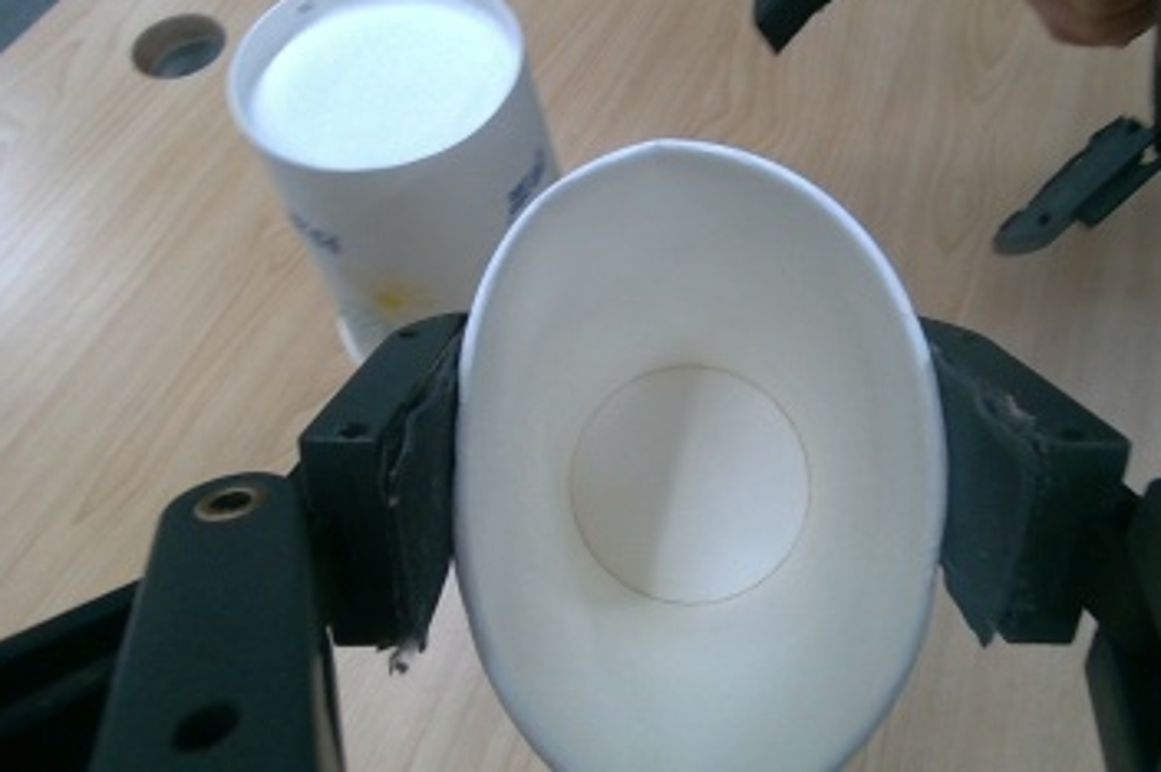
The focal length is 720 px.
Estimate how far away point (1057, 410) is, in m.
0.076
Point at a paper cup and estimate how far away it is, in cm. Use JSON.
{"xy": [380, 87], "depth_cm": 13.1}
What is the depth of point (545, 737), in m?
0.084
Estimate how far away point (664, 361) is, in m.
0.123
